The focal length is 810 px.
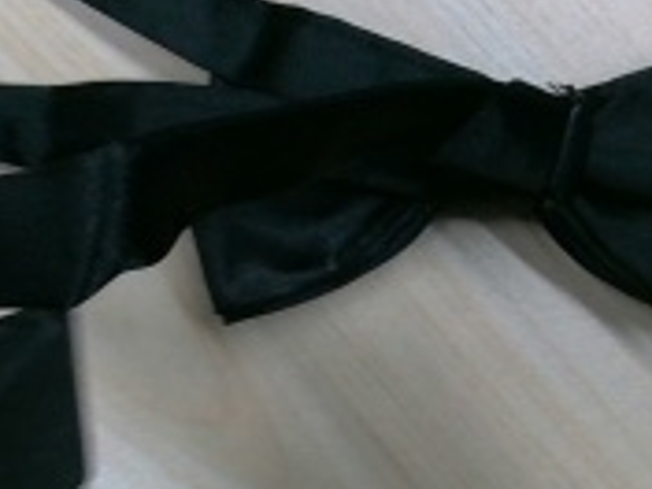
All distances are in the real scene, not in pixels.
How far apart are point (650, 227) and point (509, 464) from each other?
49 millimetres

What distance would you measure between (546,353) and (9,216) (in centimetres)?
9.7

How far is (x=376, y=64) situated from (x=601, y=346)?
6.5cm

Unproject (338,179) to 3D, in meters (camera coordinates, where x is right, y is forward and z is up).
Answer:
(0.002, 0.136, 0.011)

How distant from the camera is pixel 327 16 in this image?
140mm

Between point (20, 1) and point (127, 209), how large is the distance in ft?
0.242

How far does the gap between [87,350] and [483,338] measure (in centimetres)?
7.0

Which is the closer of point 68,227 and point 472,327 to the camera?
point 68,227

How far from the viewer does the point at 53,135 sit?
0.137 meters

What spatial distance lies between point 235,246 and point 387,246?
0.026 m

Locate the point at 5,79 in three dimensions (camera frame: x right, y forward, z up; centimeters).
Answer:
(-5.5, 14.3, 2.8)

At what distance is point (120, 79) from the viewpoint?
144 millimetres

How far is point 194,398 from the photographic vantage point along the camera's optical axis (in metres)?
0.142

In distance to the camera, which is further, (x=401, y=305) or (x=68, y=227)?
(x=401, y=305)

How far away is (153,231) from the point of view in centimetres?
9.4

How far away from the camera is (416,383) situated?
14.4cm

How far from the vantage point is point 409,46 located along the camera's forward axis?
140mm

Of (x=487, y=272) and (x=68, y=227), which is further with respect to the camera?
(x=487, y=272)

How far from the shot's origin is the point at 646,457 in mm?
145

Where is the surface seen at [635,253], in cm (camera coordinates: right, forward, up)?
(5.2, 13.3, -0.2)

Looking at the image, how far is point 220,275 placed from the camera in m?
0.135
